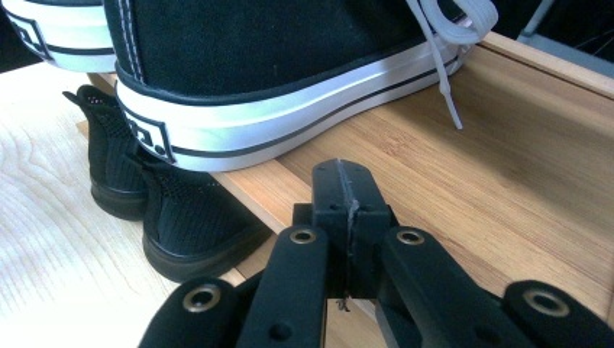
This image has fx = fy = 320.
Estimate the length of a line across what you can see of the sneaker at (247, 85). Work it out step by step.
True span ≈ 14.1 cm
Edge pixels: (118, 85), (448, 85)
Span in the image = 448 - 118 = 330 px
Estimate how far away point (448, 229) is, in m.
0.121
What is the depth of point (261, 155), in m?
0.127
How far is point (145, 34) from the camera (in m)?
0.090
